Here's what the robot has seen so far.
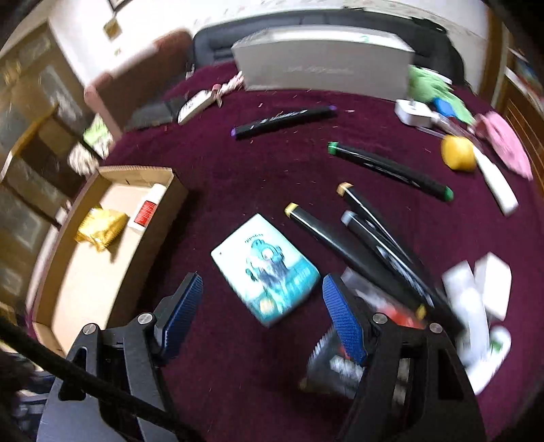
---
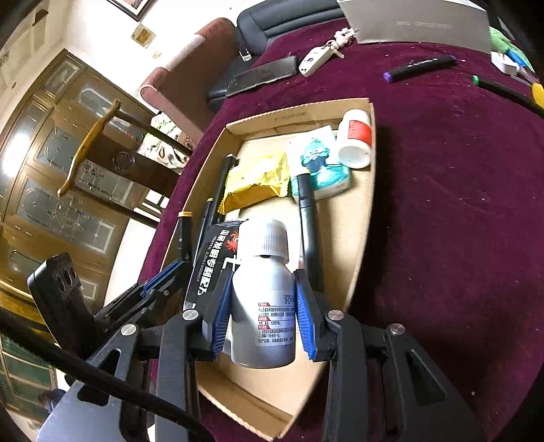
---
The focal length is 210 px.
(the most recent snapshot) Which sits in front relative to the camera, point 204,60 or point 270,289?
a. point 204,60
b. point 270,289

b

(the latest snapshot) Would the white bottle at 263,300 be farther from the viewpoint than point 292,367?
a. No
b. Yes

a

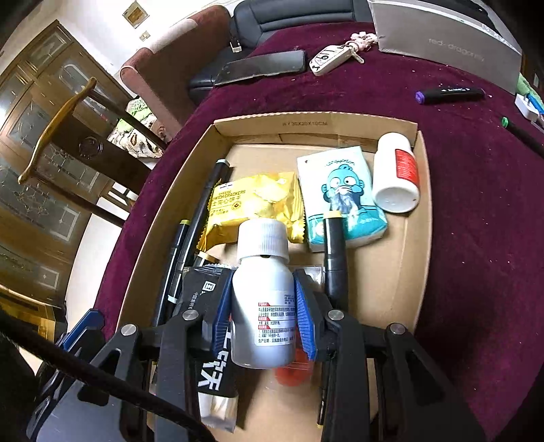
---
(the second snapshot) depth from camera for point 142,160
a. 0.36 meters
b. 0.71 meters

b

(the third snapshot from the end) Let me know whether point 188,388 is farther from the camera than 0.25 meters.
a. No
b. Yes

a

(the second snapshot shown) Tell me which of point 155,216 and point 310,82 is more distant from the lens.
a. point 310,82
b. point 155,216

b

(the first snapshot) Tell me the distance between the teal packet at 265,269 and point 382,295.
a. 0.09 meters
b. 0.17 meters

a

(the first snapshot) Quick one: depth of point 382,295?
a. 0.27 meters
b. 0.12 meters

b

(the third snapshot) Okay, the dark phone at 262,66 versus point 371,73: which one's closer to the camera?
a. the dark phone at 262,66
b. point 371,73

b

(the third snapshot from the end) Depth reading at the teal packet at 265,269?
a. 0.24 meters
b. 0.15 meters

b

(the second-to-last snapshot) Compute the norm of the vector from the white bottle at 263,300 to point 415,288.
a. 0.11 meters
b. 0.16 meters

a

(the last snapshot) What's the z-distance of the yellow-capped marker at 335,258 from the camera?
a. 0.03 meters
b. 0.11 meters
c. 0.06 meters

b

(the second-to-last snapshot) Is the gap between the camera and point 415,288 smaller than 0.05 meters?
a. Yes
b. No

b

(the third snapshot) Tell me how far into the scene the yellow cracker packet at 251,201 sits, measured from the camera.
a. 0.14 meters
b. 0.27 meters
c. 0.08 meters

a

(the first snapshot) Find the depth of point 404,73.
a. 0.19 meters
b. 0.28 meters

a

